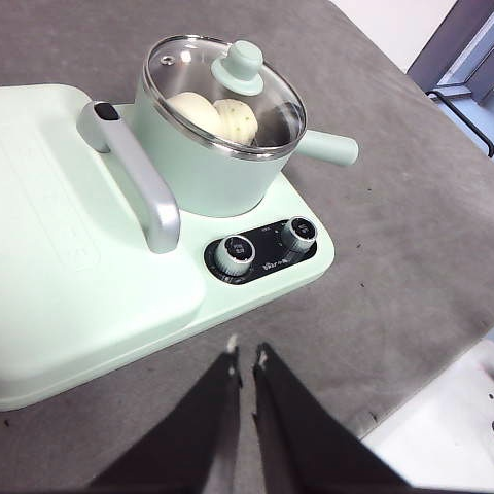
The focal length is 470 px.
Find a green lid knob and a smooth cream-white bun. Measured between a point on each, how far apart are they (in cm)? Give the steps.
Green lid knob: pixel (235, 71), depth ≈ 40.0 cm
Smooth cream-white bun: pixel (189, 103), depth ≈ 41.5 cm
Difference across the image ≈ 4.6 cm
Depth difference = 41.5 - 40.0 = 1.5 cm
Total distance = √(difference across the image² + depth difference²) = √(4.6² + 1.5²) = 4.8 cm
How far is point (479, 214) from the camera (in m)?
0.770
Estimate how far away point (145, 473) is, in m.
0.070
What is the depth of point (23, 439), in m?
0.328
